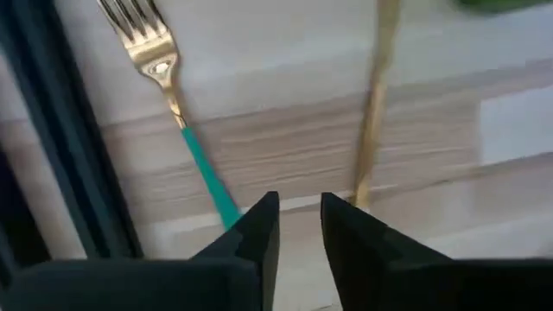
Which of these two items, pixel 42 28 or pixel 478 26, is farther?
pixel 478 26

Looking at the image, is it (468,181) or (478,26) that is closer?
(478,26)

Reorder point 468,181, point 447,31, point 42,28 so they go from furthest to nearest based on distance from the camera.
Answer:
point 468,181 > point 447,31 > point 42,28

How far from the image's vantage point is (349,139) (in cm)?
17.3

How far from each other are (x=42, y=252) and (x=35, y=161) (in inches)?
2.25

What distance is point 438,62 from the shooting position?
16.6 cm

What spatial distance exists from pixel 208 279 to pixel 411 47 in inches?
6.87

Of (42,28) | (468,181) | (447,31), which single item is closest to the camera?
(42,28)

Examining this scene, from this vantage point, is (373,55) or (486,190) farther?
(486,190)

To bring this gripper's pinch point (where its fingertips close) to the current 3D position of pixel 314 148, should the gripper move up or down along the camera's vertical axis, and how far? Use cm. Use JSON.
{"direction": "up", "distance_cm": 2.6}

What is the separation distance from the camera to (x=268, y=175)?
0.17 metres

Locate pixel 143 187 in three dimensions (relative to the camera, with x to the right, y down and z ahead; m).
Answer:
(-0.082, 0.017, 0.170)

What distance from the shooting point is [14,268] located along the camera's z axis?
158 mm

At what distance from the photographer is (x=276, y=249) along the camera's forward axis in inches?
3.33

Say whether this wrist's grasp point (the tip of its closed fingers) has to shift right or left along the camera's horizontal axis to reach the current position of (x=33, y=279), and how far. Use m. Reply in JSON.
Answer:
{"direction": "left", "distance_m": 0.040}

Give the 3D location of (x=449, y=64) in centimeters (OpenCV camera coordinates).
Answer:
(10.3, -5.7, 16.7)

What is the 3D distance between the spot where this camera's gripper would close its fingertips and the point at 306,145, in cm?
6.8

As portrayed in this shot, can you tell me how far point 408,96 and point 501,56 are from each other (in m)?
0.06

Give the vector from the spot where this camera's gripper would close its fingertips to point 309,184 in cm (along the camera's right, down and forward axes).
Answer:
(1.0, -0.3, 6.8)

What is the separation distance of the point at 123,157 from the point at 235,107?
72 mm

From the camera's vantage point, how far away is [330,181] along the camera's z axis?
0.585 feet

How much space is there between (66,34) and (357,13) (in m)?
0.16

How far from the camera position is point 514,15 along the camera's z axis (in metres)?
0.16

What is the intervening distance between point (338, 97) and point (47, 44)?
0.16 meters

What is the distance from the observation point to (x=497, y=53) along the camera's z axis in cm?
16.8

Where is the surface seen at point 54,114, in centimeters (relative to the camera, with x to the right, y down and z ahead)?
(-11.7, -2.3, 14.5)

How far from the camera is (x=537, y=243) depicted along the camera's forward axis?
202 millimetres
